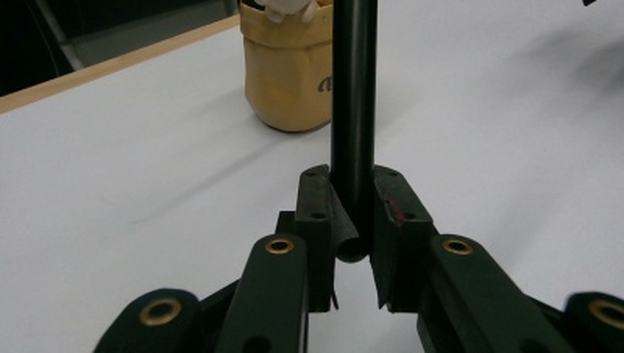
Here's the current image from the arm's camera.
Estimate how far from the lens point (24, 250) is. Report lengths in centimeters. 17.9 cm
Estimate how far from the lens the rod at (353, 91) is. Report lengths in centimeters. 8.2 cm
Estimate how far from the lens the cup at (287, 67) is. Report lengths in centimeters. 20.4 cm
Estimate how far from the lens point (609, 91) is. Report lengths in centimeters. 24.4 cm
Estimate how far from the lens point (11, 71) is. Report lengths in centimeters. 130.5 cm
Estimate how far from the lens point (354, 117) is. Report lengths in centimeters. 8.2 cm
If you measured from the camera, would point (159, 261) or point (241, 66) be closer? point (159, 261)
